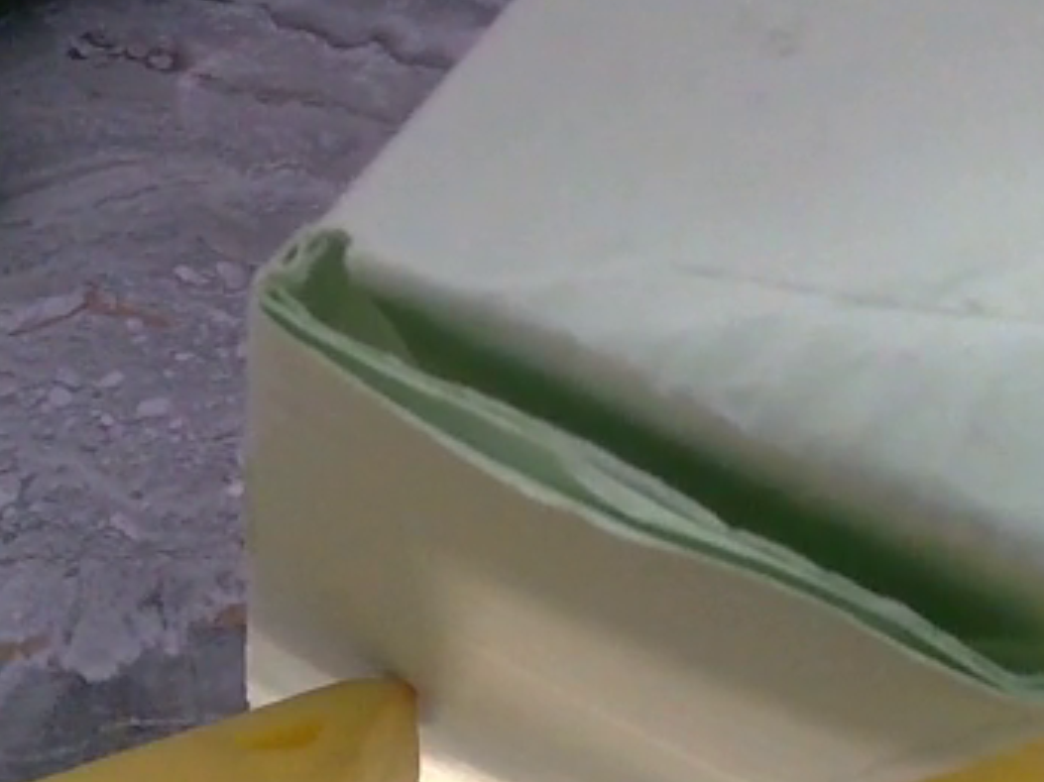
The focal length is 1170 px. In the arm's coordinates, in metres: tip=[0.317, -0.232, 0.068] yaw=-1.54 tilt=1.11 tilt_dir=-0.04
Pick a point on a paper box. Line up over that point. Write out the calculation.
Paper box: pixel (831, 179)
Going straight down, the gripper lands at: (622, 738)
Error right in the picture ≈ 0.001 m
Error up in the picture ≈ 0.009 m
Picture right, in the arm's axes = (cos(yaw), sin(yaw)) = (cos(-1.54), sin(-1.54)) = (0.031, -1.000)
Picture up, in the arm's axes = (-sin(yaw), cos(yaw)) = (1.000, 0.031)
Move = error right * picture right + error up * picture up = 0.001 * (0.031, -1.000) + 0.009 * (1.000, 0.031) = (0.009, -0.001) m
Target = tip + move = (0.317, -0.232) + (0.009, -0.001) = (0.326, -0.233) m
Distance to move = sqrt(0.009^2 + (-0.001)^2) = 0.009 m
Lined up already (within 0.02 m)? 0.009 < 0.02, so yes
